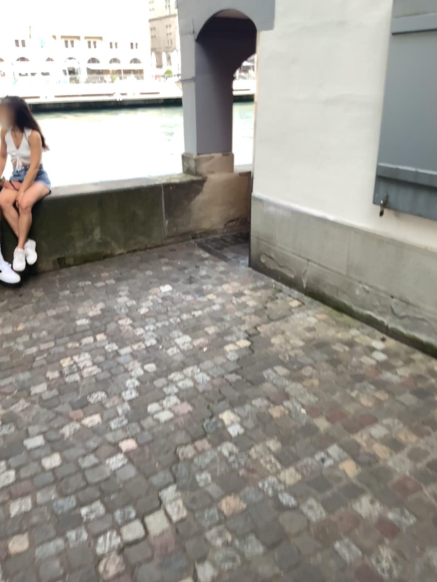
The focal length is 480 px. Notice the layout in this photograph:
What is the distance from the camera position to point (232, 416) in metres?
2.47

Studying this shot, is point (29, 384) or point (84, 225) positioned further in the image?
point (84, 225)

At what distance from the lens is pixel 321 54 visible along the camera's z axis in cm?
329

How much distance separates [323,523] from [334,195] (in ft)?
7.49

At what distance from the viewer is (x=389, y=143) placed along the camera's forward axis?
2.89 m

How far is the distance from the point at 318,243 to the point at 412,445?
1.83m

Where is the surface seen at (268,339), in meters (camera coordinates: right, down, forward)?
(0.34, 0.36, 3.21)

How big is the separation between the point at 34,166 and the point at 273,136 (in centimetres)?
222

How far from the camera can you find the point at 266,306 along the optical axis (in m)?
3.67

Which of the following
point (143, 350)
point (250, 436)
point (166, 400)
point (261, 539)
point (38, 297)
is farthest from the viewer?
point (38, 297)

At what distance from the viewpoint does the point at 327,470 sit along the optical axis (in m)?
2.09

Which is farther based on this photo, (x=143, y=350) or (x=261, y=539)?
(x=143, y=350)

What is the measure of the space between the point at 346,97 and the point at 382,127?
375 mm

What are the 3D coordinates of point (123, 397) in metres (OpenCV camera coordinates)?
(-0.53, 0.63, 2.68)

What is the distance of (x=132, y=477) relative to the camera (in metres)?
2.11

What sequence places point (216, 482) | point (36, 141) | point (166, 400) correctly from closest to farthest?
point (216, 482) < point (166, 400) < point (36, 141)

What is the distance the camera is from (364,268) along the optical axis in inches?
131

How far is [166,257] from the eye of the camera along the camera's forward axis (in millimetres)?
4793

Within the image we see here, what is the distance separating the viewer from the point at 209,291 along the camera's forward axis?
3.98 m

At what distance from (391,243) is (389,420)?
1.19 m

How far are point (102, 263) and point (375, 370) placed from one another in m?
2.84

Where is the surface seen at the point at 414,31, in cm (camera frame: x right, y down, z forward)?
(104, -133, 254)

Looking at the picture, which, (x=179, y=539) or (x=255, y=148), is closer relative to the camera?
(x=179, y=539)
